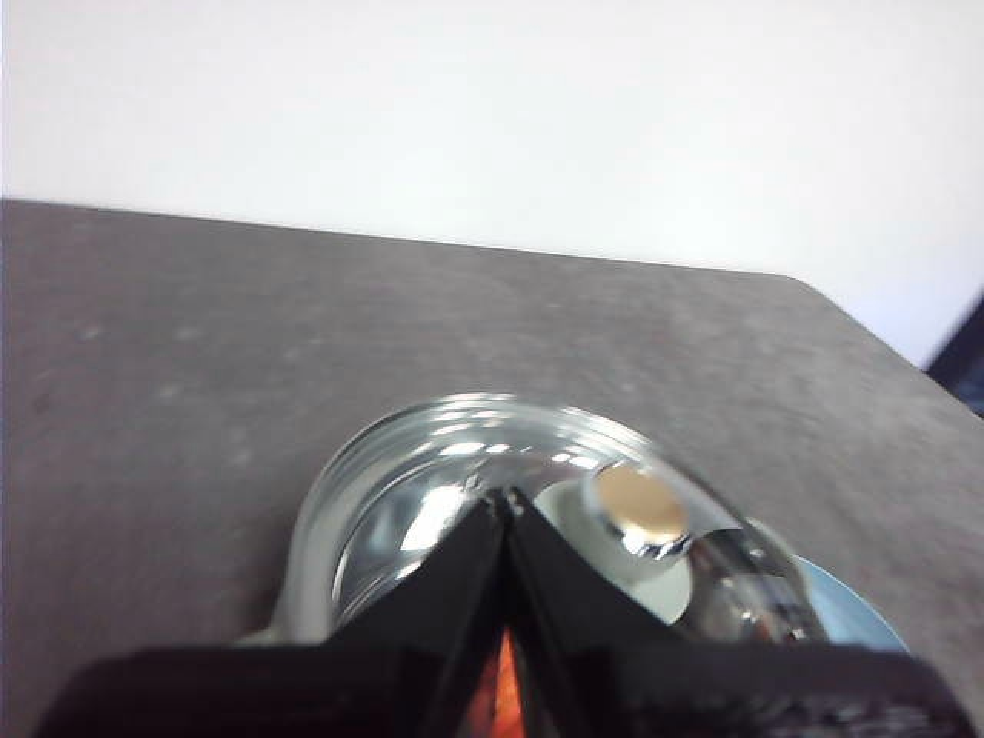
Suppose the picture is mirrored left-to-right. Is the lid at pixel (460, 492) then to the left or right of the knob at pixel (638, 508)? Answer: right
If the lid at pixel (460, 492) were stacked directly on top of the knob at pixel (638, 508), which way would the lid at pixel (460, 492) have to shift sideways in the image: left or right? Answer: right
